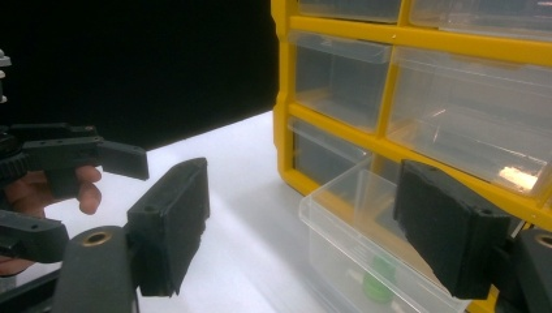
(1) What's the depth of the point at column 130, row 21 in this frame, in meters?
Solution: about 0.409 m
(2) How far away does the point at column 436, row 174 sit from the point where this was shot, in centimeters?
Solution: about 7.6 cm
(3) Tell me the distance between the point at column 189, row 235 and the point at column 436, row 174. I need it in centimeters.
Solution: about 6.6 cm
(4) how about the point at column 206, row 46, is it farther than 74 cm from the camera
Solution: no
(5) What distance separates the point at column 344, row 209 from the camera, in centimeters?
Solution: about 26.8 cm
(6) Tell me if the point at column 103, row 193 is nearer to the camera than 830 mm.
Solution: yes
